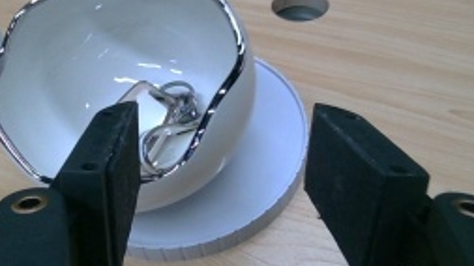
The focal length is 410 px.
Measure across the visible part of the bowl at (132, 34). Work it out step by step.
True size ≈ 13.4 cm
Opposite edges: (4, 40), (246, 121)
Apparent size = √((246 − 4)² + (121 − 40)²) = 255 px
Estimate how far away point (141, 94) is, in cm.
25.0
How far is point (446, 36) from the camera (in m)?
0.306
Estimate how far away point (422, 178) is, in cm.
7.1
